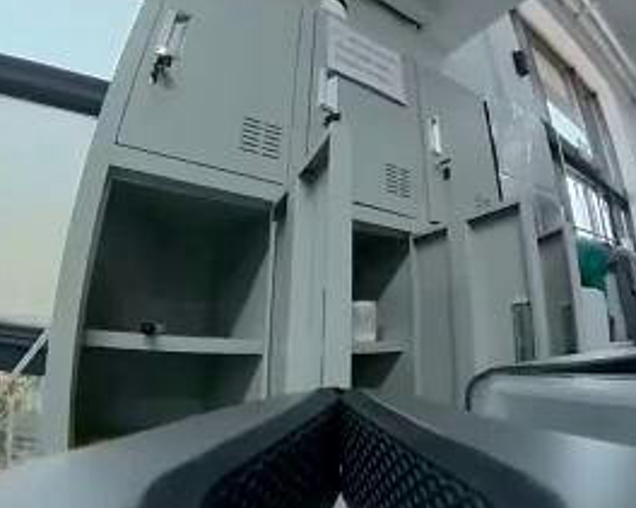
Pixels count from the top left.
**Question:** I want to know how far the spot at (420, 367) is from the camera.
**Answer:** 64.9 centimeters.

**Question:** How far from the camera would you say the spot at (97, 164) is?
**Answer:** 43.6 centimeters.

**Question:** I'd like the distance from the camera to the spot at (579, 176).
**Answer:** 338.4 centimeters.

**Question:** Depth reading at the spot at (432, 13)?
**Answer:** 166.1 centimeters.

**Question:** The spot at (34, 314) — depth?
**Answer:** 97.5 centimeters.

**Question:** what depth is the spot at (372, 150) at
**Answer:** 68.9 centimeters.

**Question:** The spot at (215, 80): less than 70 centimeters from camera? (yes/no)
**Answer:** Yes.

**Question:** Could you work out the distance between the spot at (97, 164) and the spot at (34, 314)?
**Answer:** 84.9 centimeters.

